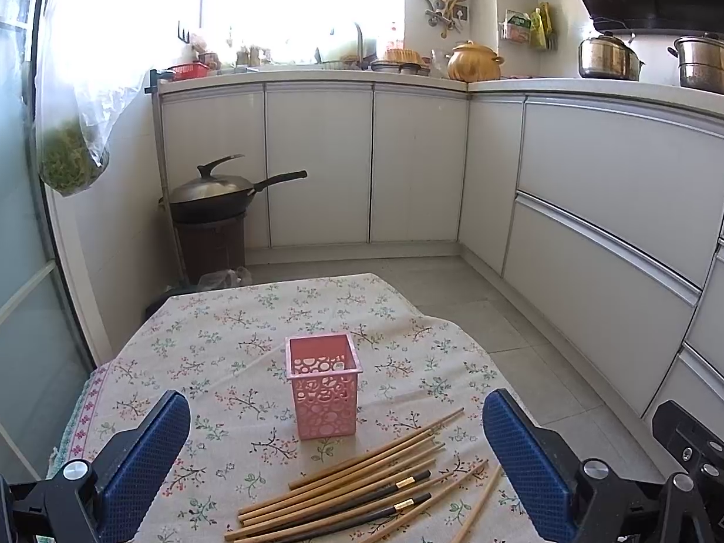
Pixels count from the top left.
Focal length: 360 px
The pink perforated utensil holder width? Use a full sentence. The pink perforated utensil holder has a width of 6.7 cm.
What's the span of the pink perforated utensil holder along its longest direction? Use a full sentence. Lengthwise, the pink perforated utensil holder comes in at around 12.0 cm.
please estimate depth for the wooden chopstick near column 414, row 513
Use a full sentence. The wooden chopstick near column 414, row 513 has a depth from the camera of 30.4 cm.
